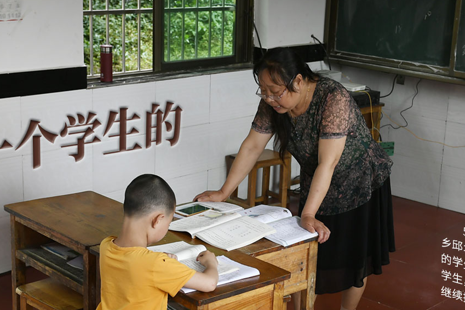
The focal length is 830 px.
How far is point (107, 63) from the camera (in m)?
4.711
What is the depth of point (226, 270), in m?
2.721
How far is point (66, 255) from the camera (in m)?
3.307
